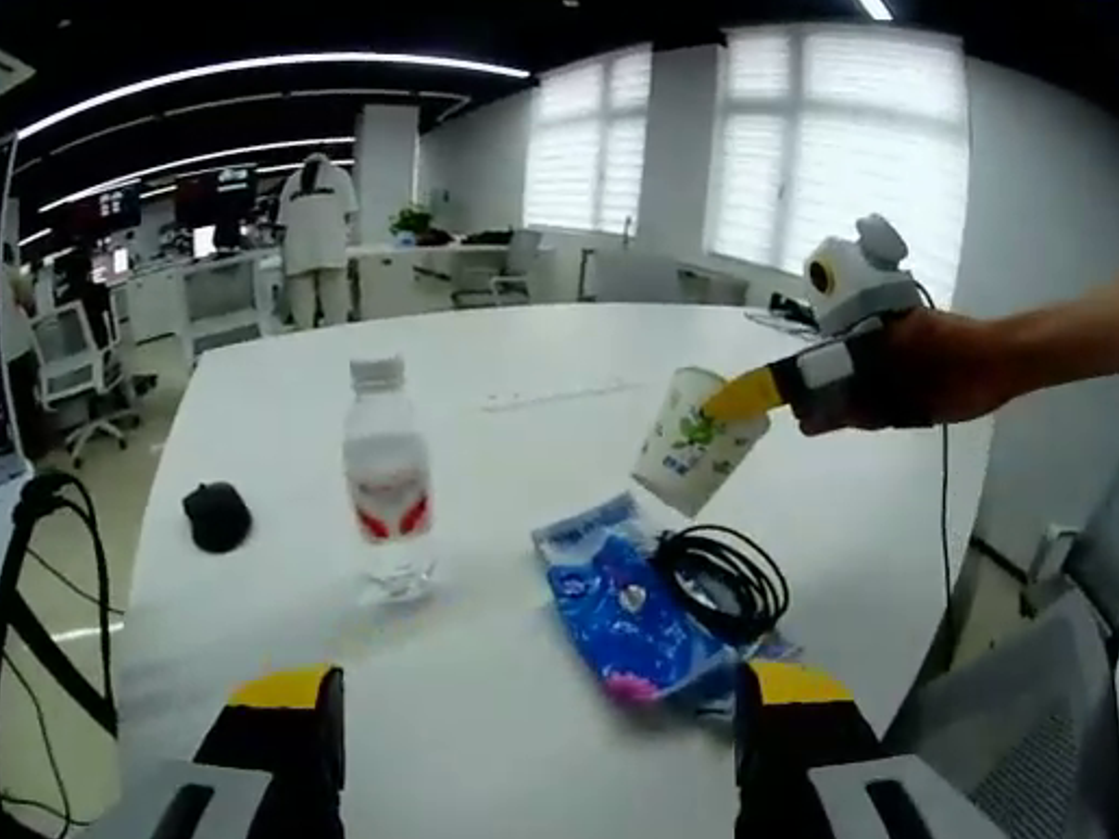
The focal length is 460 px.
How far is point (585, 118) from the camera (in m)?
3.465
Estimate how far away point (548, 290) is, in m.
3.663
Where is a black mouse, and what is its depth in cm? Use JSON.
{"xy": [216, 514], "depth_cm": 33.6}
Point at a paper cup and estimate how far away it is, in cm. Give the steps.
Position in the image: (689, 455)
Opposite edges: (658, 411), (730, 471)
Size in pixels = √((730 - 658)² + (471 - 411)²) = 94 px
Real size ≈ 6.1 cm
Depth = focal length · real size / size in pixels = 460 · 6.1 / 94 = 29.9 cm
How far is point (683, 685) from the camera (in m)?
0.235
